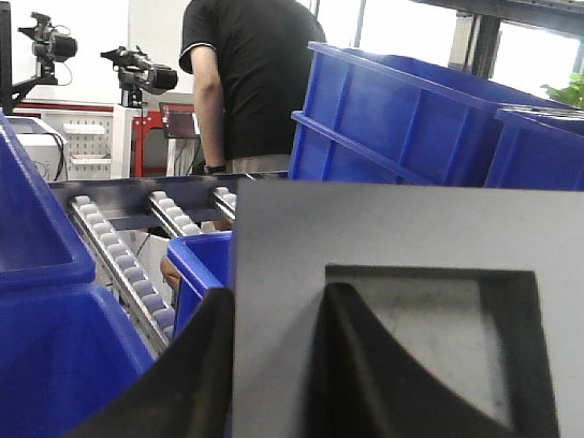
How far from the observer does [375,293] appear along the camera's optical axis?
0.386 ft

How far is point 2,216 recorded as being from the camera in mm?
737

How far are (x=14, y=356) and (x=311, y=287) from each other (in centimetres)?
41.5

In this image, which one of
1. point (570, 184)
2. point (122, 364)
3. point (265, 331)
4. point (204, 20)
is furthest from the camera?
point (204, 20)

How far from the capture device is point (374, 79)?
0.99 metres

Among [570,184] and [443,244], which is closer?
[443,244]

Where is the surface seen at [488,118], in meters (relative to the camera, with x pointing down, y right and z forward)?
(-0.156, 0.304, 0.826)

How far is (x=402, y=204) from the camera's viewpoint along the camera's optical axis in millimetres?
121

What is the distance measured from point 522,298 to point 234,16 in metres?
1.57

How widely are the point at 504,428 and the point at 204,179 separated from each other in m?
1.03

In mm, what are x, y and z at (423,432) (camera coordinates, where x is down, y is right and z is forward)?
(27, 16, 69)

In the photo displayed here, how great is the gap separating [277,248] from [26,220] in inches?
23.14

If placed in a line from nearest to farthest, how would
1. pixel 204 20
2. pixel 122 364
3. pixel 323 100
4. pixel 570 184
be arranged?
pixel 122 364 < pixel 570 184 < pixel 323 100 < pixel 204 20

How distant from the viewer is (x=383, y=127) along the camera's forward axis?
99.4 cm

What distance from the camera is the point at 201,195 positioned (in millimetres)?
1091

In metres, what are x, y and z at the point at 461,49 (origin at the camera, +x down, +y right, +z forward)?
(-0.341, 0.340, 1.066)

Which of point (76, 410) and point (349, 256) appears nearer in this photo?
point (349, 256)

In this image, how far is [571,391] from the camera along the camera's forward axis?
0.12m

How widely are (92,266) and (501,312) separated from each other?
41.4cm

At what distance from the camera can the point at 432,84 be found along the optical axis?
2.591 feet

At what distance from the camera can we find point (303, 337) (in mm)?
107

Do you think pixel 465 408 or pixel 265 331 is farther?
pixel 265 331

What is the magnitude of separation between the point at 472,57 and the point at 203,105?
79.1 centimetres
